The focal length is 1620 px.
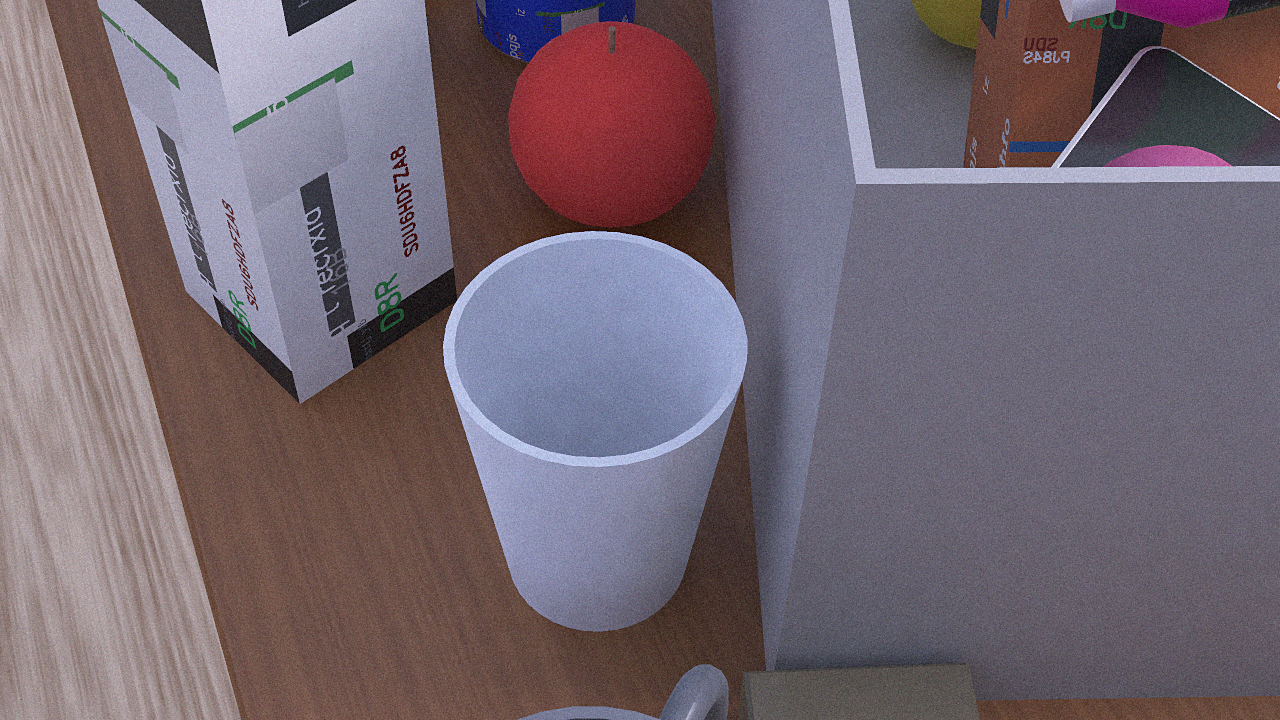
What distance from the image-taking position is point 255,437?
54.7 cm

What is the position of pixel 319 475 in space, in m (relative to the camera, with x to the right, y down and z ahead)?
(-0.106, 0.038, 0.538)

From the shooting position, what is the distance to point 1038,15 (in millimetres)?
523

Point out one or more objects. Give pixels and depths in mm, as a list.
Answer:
- cup [596,388]: 504 mm

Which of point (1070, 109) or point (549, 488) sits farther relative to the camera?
point (1070, 109)

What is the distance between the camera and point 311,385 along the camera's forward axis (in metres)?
0.554

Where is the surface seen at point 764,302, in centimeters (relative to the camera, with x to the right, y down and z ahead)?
(3.8, -1.7, 49.0)

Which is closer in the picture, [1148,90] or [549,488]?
[549,488]

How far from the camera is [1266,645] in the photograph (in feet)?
1.536

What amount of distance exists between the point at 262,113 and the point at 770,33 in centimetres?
14.7

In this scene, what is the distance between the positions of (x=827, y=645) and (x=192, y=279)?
262 mm

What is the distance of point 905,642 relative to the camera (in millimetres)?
461

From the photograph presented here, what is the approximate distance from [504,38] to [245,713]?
0.299m

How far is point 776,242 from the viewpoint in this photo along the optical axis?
457 mm

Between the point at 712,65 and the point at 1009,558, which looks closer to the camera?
the point at 1009,558

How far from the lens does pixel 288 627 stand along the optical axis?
0.502 metres

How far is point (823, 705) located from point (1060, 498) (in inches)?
3.80

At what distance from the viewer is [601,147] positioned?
0.560 metres
